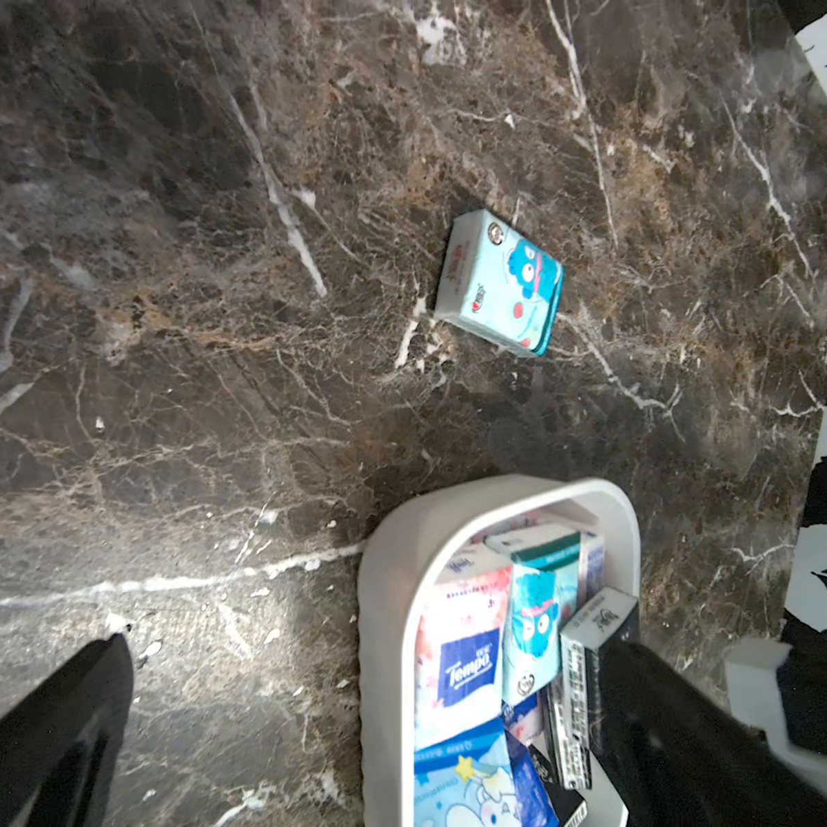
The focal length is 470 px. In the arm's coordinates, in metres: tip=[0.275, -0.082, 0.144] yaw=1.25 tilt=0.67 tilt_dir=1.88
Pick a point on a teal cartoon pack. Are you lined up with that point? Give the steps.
Teal cartoon pack: at (500, 285)
Spot straight below the gripper: (215, 500)
Gap right in the image ≈ 0.138 m
Gap up in the image ≈ 0.092 m
Image right, in the arm's axes = (cos(yaw), sin(yaw)) = (cos(1.25), sin(1.25)) = (0.315, 0.949)
Image up, in the arm's axes = (-sin(yaw), cos(yaw)) = (-0.949, 0.315)
Move = gap right · image right + gap up · image up = 0.138 · (0.315, 0.949) + 0.092 · (-0.949, 0.315) = (-0.044, 0.160) m
New position = tip + move = (0.275, -0.082) + (-0.044, 0.160) = (0.231, 0.078) m
Length of the move = √((-0.044)² + 0.160²) = 0.166 m
Lined up (within 0.02 m)? 0.166 ≥ 0.02, so no
